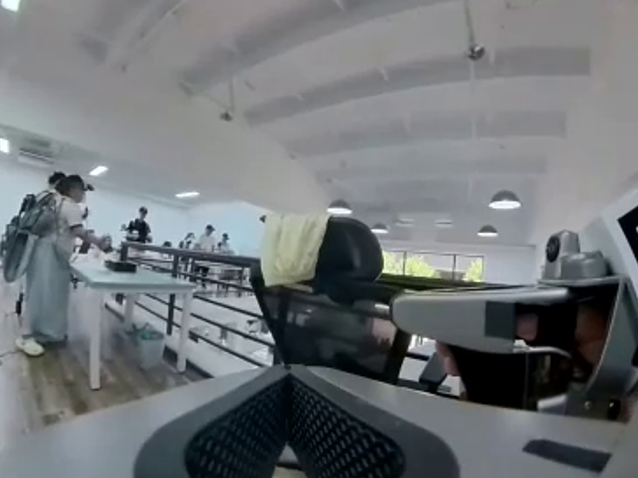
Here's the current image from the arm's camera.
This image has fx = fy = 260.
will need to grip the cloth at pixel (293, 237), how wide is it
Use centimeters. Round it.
About 12 centimeters.

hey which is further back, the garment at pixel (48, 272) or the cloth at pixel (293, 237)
The garment lies farther out.

